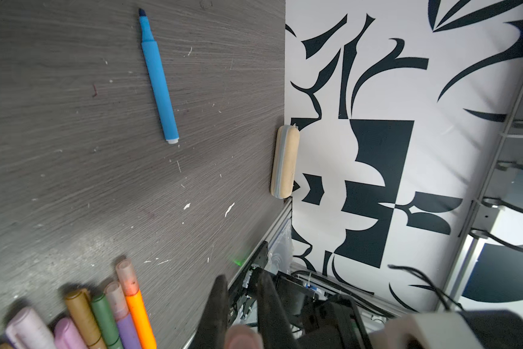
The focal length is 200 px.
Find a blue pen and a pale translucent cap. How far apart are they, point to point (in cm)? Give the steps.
Blue pen: pixel (150, 47), depth ≈ 19.9 cm
Pale translucent cap: pixel (125, 272), depth ≈ 21.5 cm
Gap across the image ≈ 21.7 cm
Depth gap = 21.5 − 19.9 = 1.6 cm
Total distance = √(gap across the image² + depth gap²) = √(21.7² + 1.6²) = 21.8 cm
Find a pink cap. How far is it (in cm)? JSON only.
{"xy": [69, 342], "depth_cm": 17.5}
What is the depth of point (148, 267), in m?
0.249
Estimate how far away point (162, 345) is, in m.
0.287
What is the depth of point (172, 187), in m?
0.264
